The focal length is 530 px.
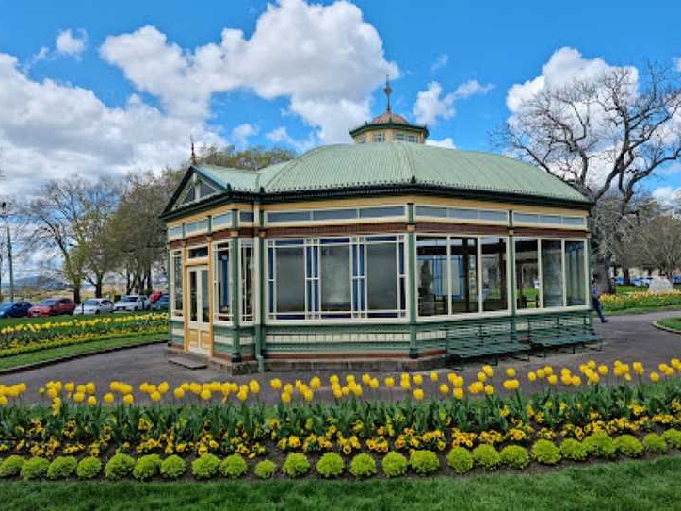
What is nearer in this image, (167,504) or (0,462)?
(167,504)

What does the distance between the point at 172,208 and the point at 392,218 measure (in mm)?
6665

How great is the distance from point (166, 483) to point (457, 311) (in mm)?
8137

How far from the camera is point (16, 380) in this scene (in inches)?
474

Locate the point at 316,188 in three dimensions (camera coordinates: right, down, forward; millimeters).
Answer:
(-541, -1497, 11701)

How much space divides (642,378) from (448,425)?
5144mm

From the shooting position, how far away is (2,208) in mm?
21634

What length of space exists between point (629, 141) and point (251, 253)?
2689 centimetres

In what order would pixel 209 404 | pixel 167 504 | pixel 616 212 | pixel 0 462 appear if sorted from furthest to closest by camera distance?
1. pixel 616 212
2. pixel 209 404
3. pixel 0 462
4. pixel 167 504

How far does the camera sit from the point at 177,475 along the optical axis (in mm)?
5482

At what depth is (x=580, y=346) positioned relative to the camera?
44.4 ft

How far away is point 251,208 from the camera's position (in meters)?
11.8

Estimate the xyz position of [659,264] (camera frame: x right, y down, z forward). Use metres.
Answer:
(31.47, 0.87, 50.93)

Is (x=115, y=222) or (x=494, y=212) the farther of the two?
(x=115, y=222)

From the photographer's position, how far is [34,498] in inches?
203

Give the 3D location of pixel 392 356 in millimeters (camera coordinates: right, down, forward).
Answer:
(1110, 2162, 11214)

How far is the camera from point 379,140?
17.0m

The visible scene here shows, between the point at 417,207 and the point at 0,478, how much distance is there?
335 inches

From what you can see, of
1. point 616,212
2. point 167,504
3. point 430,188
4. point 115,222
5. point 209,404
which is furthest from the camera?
point 115,222

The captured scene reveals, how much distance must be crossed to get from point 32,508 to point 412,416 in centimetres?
389

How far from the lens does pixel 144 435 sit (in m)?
6.16

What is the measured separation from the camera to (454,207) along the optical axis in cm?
1193

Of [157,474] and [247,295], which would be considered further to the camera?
[247,295]
